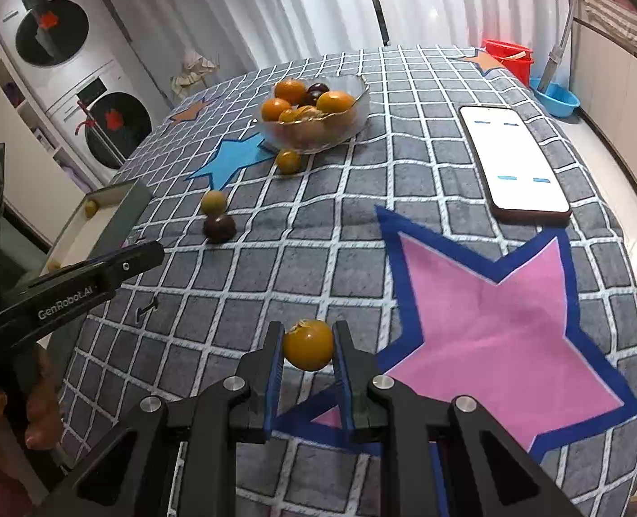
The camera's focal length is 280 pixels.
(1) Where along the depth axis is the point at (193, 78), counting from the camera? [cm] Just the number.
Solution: 120
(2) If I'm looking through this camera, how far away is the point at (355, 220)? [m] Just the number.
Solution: 0.20
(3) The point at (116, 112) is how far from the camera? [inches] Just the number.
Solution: 44
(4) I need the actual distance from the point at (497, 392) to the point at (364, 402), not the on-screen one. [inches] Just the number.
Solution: 4
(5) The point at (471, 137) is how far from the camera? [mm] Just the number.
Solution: 212
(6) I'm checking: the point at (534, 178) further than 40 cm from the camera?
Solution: nope
